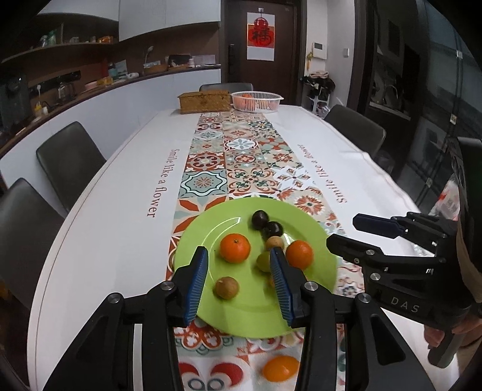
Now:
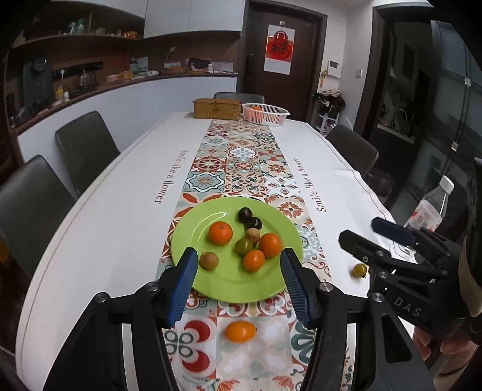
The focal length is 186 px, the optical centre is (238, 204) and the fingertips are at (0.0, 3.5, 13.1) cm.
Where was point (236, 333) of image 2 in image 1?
[276, 372]
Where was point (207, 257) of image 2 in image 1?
[223, 285]
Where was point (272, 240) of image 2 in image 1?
[301, 249]
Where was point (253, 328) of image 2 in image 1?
[295, 363]
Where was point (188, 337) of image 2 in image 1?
[217, 383]
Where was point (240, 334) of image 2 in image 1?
[280, 372]
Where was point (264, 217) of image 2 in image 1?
[284, 220]
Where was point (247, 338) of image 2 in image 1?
[289, 376]
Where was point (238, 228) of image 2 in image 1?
[254, 238]
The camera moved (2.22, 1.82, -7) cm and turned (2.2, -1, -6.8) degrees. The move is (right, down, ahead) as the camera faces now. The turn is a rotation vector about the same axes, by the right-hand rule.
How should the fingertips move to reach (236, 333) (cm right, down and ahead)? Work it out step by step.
Match in image 1: (276, 372)
Lens distortion: too large to triangulate
Depth: about 18.1 cm
Right of the camera: about -0.2 cm
Down from the camera: about 15.4 cm
Offset = (right, down, depth) - fingertips = (-0.2, 15.4, 18.1) - (0.0, 3.5, 13.1) = (-0.2, 11.9, 5.0) cm
Would the fingertips close on that exact spot? no
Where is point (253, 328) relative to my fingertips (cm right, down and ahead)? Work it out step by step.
Match in image 1: (295, 363)
Lens distortion: too large to triangulate
Depth: about 18.9 cm
Right of the camera: about 1.8 cm
Down from the camera: about 15.2 cm
Offset = (right, down, depth) - fingertips = (1.8, 15.2, 18.9) - (0.0, 3.5, 13.1) = (1.8, 11.7, 5.8) cm
Would the fingertips close on that exact spot? no
